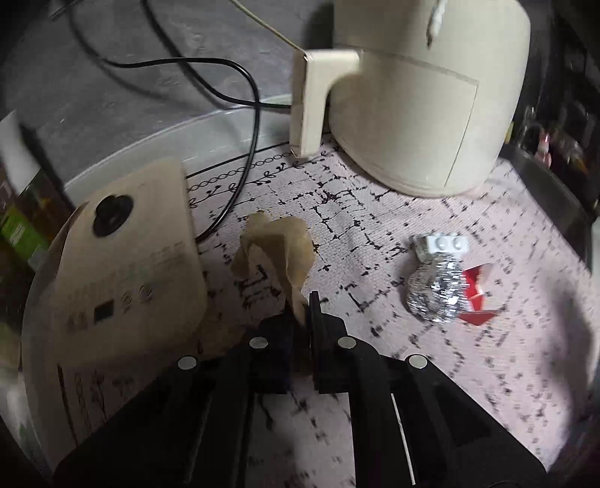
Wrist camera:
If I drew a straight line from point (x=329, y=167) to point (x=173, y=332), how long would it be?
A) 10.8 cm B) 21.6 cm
B
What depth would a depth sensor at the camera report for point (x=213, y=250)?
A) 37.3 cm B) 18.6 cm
B
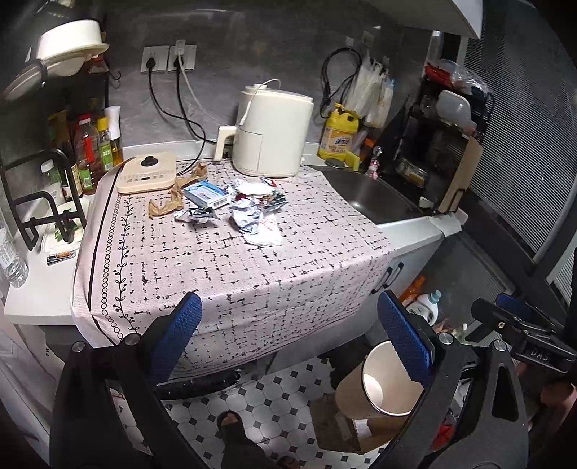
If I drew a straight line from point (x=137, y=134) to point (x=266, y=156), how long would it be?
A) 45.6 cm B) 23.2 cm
A
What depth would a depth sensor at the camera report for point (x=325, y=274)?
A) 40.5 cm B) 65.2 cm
A
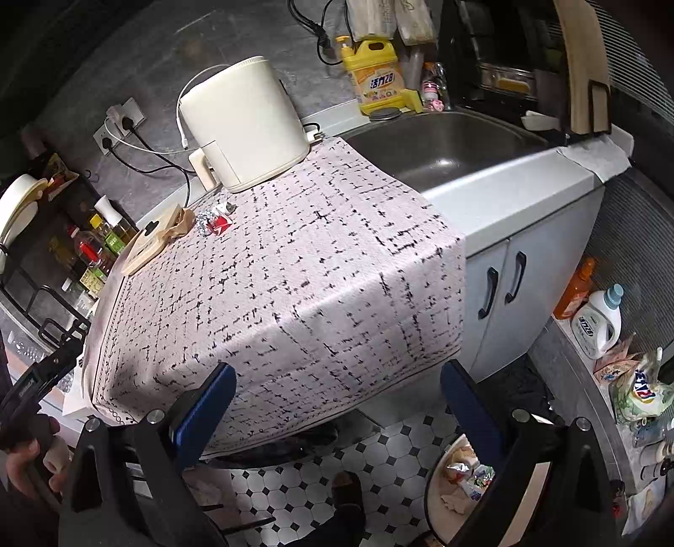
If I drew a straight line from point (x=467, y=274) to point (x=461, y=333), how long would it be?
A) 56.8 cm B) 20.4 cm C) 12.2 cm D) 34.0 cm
C
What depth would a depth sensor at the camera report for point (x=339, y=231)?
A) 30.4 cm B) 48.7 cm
A
